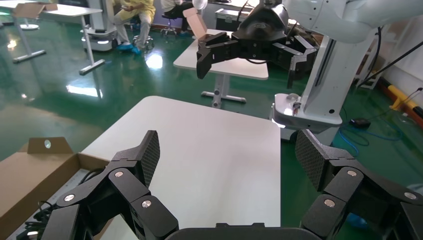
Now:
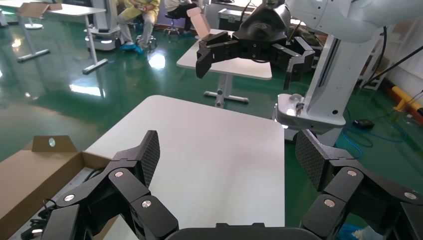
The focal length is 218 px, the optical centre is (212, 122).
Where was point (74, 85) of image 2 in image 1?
[71, 86]
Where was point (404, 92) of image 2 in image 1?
[400, 91]
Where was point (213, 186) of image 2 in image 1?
[209, 186]
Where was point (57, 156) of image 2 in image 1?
[52, 157]
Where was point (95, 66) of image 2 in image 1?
[92, 66]
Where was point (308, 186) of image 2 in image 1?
[305, 185]
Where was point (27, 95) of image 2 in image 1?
[23, 96]
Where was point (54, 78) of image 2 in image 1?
[50, 79]
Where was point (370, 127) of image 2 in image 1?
[367, 126]
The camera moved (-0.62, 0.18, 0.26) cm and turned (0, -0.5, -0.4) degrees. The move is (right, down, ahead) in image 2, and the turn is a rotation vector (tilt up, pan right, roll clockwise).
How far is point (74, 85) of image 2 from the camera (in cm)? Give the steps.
In image 1: (71, 86)
Lens distortion: small
Without the rotation = (71, 86) rotated by (0, 0.5, 0.4) degrees = (74, 85)
Parallax in x = 74 − 74 = 0 px, too small to triangulate
Depth by eye ≈ 260.1 cm
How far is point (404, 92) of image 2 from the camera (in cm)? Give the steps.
In image 1: (400, 91)
Lens distortion: small
Without the rotation = (400, 91) rotated by (0, 0.5, 0.4) degrees = (404, 92)
Parallax in x = 404 − 404 = 0 px, too small to triangulate
Depth by eye ≈ 315.1 cm
